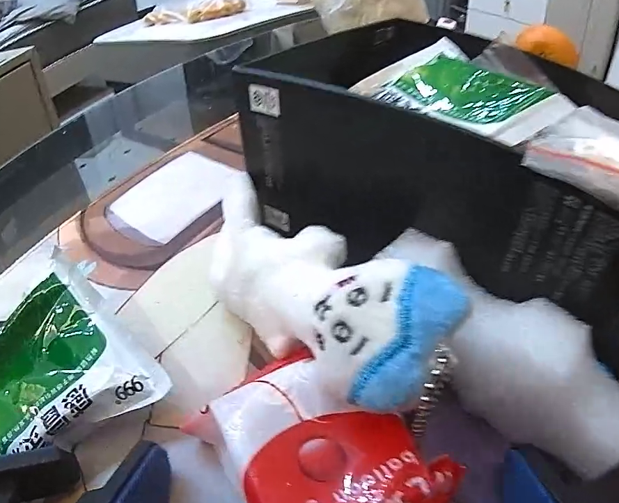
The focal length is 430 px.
**What's the distance from my viewpoint to the black box seen at (455, 199)?
a) 11.2 centimetres
b) 17.3 centimetres**
a)

**Depth reading at the point at (382, 76)?
a) 18.3 centimetres
b) 11.0 centimetres**
a)

**i need the depth for the point at (372, 90)
a) 18.0 centimetres
b) 30.7 centimetres
c) 52.4 centimetres**
a)

**How much more distant than the point at (581, 390) is the point at (442, 76)?
a) 7.7 centimetres
b) 71.3 centimetres
c) 16.1 centimetres
d) 33.9 centimetres**
a)

**How far off is the point at (81, 283) from whoever took this picture?
a) 7.4 centimetres
b) 45.1 centimetres
c) 24.7 centimetres
d) 13.5 centimetres**
d)

**How distant is the point at (188, 362) from the point at (104, 327)?
a) 1.4 centimetres
b) 0.3 centimetres
c) 0.7 centimetres
d) 3.2 centimetres**
d)

**How far into the scene is the point at (104, 327), counting from the camera?
a) 20.9 centimetres
b) 7.7 centimetres
c) 34.4 centimetres
d) 12.7 centimetres**
d)

